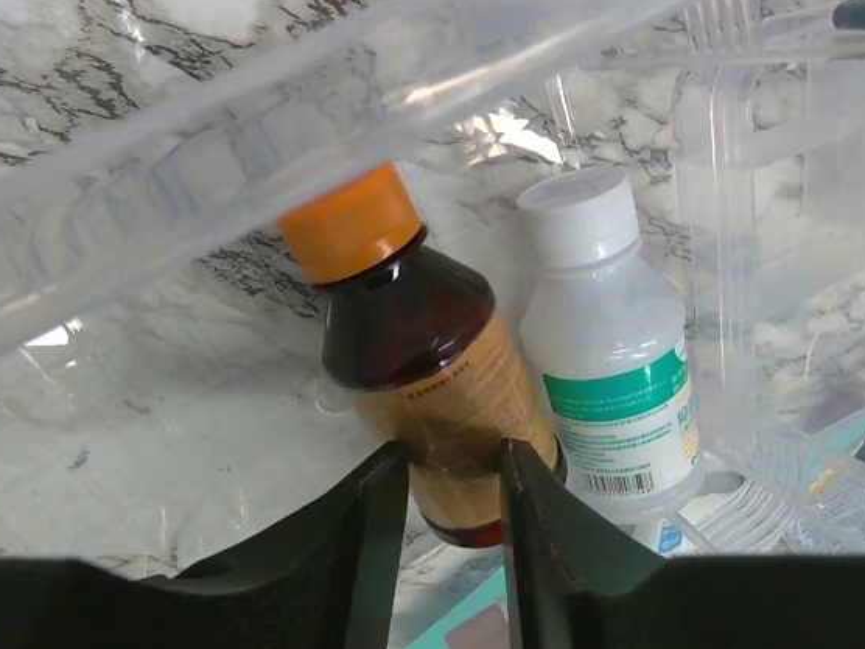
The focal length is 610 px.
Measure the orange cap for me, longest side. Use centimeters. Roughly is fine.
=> 3
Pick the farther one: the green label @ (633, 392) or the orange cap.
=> green label
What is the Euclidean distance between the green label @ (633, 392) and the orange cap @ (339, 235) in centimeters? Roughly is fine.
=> 9
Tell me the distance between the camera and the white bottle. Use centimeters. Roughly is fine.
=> 16
